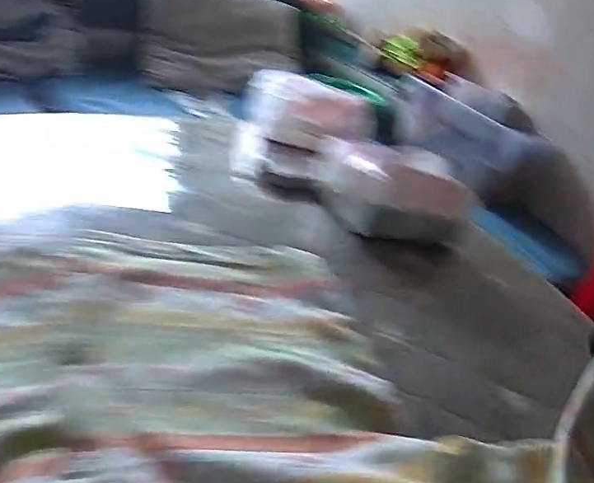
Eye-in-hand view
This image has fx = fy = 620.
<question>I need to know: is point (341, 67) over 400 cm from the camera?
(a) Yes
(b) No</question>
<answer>(b)</answer>
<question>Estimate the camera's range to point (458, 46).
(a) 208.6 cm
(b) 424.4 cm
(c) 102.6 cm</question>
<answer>(a)</answer>
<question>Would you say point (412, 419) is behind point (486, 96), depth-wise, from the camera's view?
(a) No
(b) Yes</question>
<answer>(a)</answer>
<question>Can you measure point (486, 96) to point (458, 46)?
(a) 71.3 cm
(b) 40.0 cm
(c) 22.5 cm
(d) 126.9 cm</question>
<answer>(b)</answer>
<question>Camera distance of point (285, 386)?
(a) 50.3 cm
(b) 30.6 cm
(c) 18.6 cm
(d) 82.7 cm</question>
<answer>(b)</answer>
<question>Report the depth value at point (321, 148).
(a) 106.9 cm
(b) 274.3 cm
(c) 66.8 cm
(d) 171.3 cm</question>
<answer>(c)</answer>
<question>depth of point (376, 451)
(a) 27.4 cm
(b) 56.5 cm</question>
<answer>(a)</answer>
